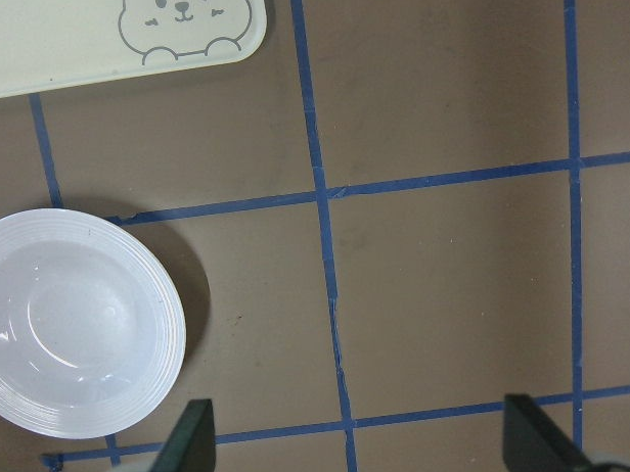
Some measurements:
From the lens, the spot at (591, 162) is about 43.7 centimetres away.
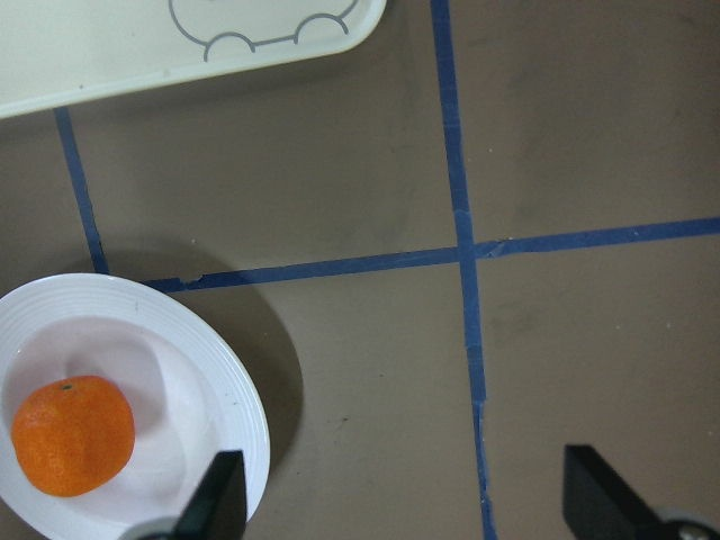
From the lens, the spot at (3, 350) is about 35.0 centimetres away.
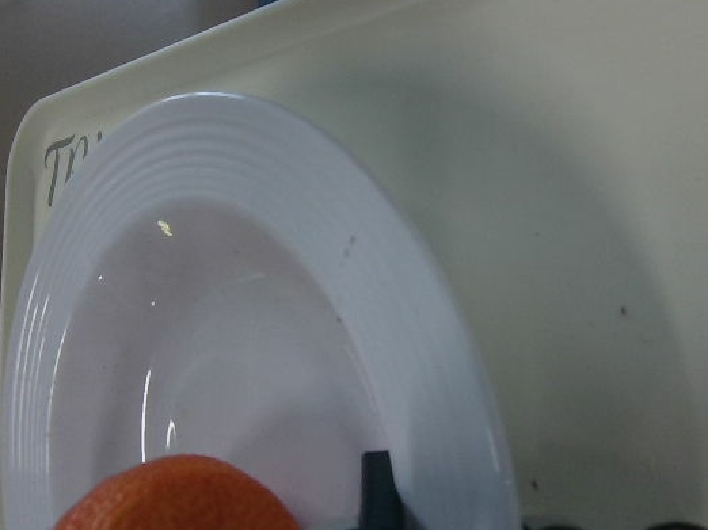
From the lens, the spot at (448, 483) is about 11.6 centimetres away.
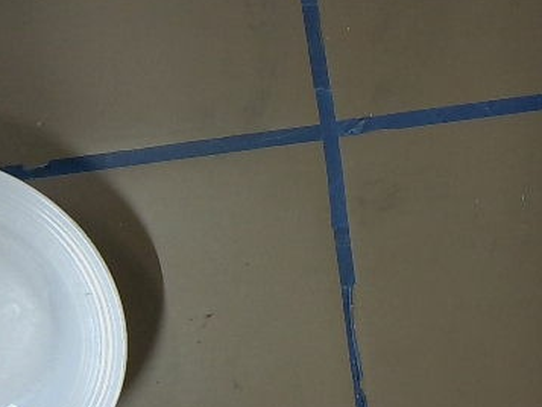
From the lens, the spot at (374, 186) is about 44.2 centimetres away.
